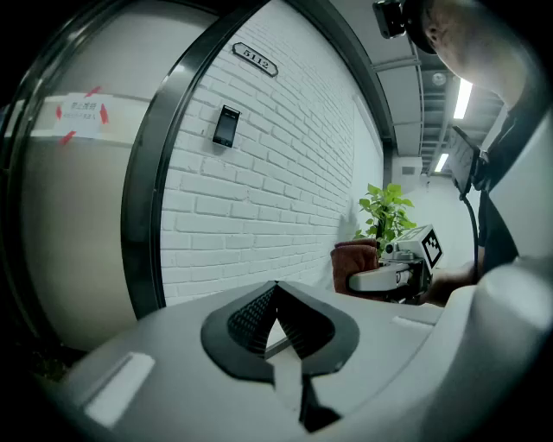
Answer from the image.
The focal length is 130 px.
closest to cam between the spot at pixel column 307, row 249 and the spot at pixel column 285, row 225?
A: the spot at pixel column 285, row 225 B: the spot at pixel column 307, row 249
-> A
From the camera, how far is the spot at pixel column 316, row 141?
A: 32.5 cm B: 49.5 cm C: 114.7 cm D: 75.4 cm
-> D
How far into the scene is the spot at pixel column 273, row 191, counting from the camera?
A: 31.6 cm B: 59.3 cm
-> B
